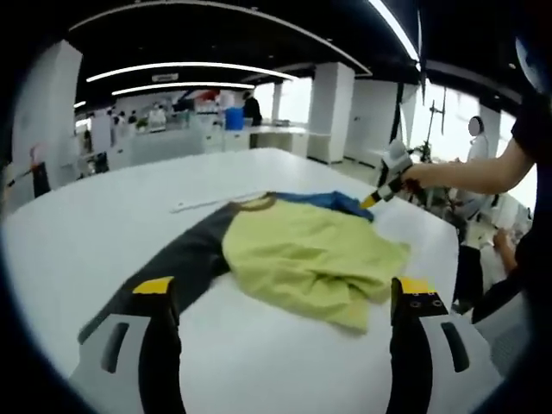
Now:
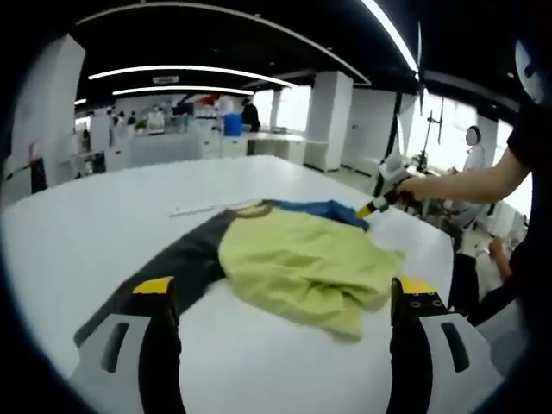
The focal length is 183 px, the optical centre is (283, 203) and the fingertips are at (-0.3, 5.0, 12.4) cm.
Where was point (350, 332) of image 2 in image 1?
[356, 325]
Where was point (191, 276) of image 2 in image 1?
[195, 271]
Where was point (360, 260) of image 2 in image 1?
[364, 251]
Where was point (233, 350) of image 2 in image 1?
[238, 346]
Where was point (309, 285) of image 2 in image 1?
[314, 277]
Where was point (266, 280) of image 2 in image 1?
[271, 274]
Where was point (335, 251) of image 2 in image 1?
[340, 243]
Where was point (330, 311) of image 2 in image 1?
[336, 304]
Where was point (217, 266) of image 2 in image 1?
[222, 261]
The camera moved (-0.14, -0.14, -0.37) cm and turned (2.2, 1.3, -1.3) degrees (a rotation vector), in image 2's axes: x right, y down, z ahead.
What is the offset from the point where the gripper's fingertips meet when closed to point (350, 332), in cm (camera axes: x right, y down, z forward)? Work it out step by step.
In image 1: (356, 325)
Lens distortion: too large to triangulate
Depth by eye ≈ 19.6 cm
Right of the camera ≈ 9.3 cm
Down from the camera ≈ 17.8 cm
From the fingertips = (right, down, depth) - fingertips = (9.3, 17.8, 19.6) - (-0.3, 5.0, 12.4) = (9.6, 12.8, 7.2) cm
Would closing now pinch that exact spot? no
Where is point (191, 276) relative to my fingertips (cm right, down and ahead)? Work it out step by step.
In image 1: (195, 271)
Lens distortion: too large to triangulate
Depth by eye ≈ 24.5 cm
Right of the camera ≈ -14.5 cm
Down from the camera ≈ 11.4 cm
From the fingertips = (right, down, depth) - fingertips = (-14.5, 11.4, 24.5) - (-0.3, 5.0, 12.4) = (-14.2, 6.4, 12.1) cm
Would closing now pinch that exact spot? no
